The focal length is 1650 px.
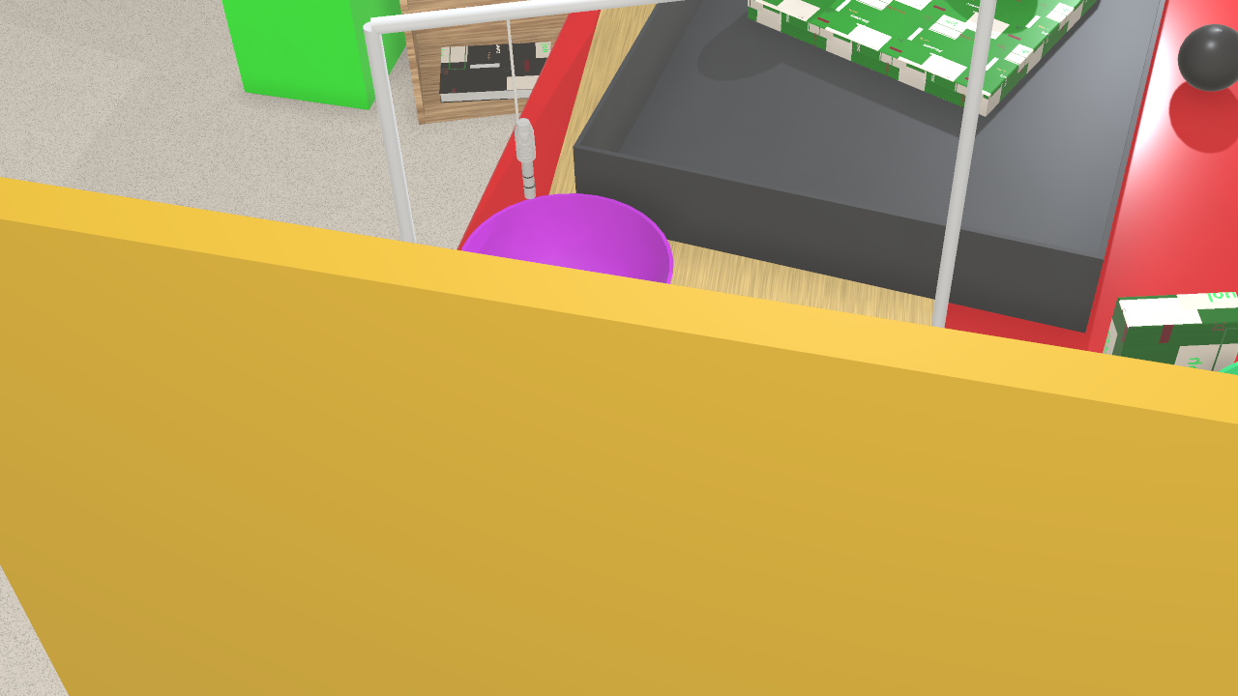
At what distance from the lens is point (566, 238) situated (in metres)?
1.275

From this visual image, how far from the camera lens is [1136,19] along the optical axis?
1.464 m

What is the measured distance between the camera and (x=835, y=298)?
124.4cm

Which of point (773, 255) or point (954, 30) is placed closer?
point (773, 255)

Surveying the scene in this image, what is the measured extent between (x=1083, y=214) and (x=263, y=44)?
185.3cm

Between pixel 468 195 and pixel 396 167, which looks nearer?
pixel 396 167

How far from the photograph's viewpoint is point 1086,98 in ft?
4.566

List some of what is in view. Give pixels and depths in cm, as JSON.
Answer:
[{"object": "box", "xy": [1176, 330], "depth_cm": 111.9}, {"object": "ball", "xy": [1210, 57], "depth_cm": 136.1}]

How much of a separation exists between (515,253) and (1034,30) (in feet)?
1.660

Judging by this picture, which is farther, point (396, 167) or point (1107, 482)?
point (396, 167)

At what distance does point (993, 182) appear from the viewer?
4.340 ft

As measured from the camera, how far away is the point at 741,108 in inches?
55.01

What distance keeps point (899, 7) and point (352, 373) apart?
0.986 m

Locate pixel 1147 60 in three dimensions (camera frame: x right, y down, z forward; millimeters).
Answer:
(420, -228, 1308)

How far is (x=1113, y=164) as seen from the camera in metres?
1.332

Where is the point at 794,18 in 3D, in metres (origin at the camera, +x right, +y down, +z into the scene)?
(0.154, -0.289, 1.448)

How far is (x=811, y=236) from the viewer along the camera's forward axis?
1.238 metres

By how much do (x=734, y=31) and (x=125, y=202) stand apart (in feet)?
3.187
